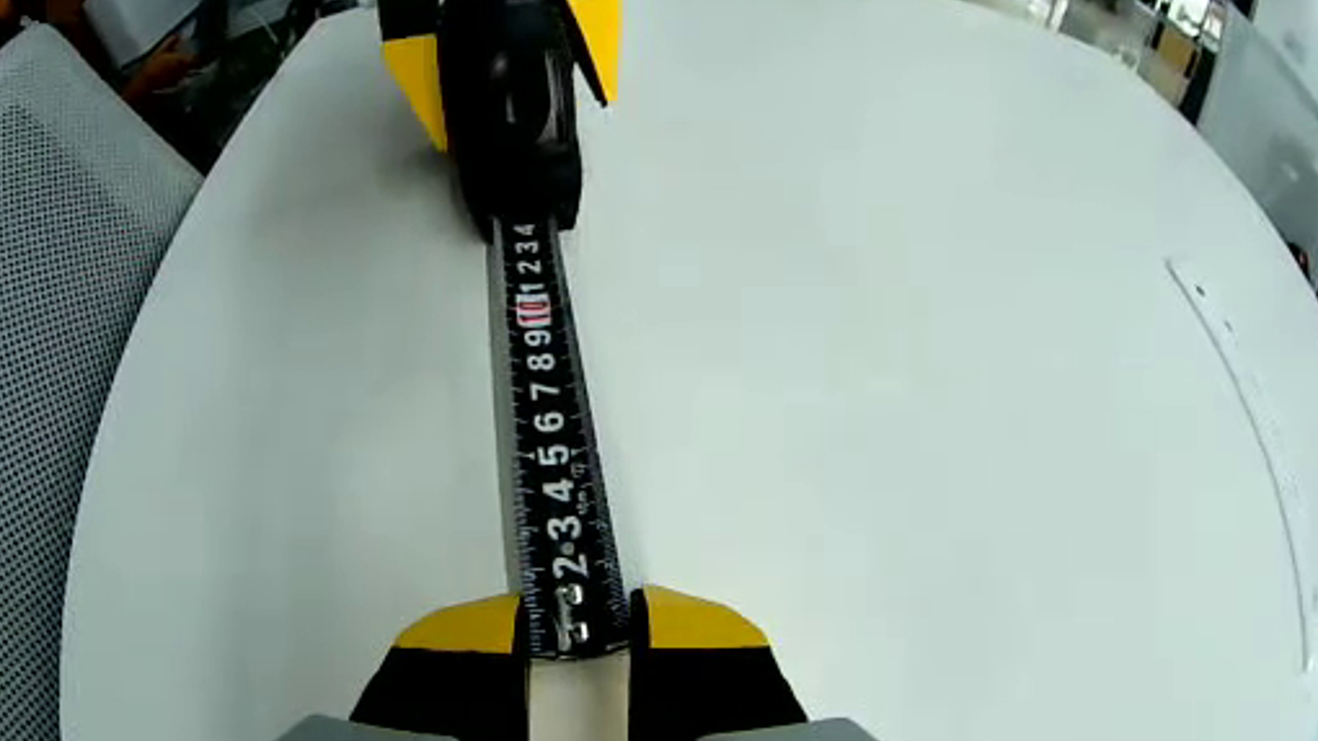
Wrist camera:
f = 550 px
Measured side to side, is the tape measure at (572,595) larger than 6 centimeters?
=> No
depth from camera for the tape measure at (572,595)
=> Roughly 11.3 centimeters
